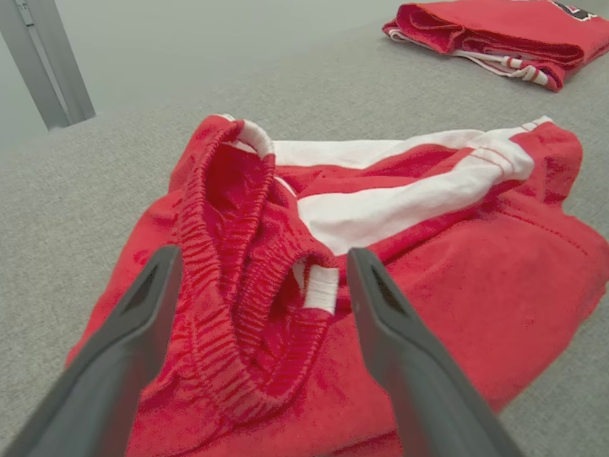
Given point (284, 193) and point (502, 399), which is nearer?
point (502, 399)

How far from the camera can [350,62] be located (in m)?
0.410

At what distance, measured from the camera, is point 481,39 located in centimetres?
38.5

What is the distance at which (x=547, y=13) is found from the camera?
1.414 feet

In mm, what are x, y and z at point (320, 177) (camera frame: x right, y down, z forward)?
(9, -29, 234)

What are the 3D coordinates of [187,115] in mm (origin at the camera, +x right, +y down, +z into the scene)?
(-97, -95, 334)

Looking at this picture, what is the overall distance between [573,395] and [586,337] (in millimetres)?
31

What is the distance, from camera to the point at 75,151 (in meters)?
0.304

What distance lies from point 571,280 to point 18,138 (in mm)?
694

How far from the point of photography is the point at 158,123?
0.329 metres

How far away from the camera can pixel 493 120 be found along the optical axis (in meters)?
0.317

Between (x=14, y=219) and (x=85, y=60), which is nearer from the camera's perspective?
(x=14, y=219)

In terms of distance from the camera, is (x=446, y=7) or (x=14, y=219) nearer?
(x=14, y=219)

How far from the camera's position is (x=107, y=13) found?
1.865 ft

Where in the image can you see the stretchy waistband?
(228, 285)

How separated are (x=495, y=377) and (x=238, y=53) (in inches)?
28.32

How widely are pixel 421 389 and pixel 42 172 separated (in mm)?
306

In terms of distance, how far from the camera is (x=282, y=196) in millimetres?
188
